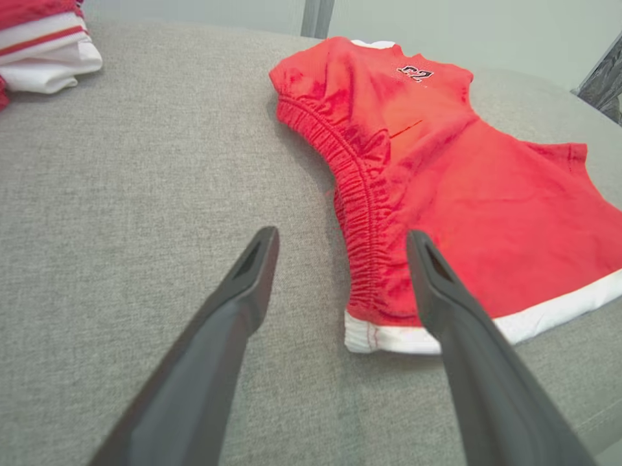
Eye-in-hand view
The actual distance between the spot at pixel x=610, y=404 and the spot at pixel x=89, y=19 is close to 510 mm.
Measured from the camera, the farther of the spot at pixel x=10, y=287 and the spot at pixel x=492, y=200 is the spot at pixel x=492, y=200.
The camera is separated from the spot at pixel x=414, y=240 by 95 mm.
Between the spot at pixel x=89, y=19 and the spot at pixel x=610, y=404, the one that comes first in depth is the spot at pixel x=610, y=404.
Of the spot at pixel x=48, y=166 and the spot at pixel x=512, y=83, the more remote from the camera is the spot at pixel x=512, y=83.
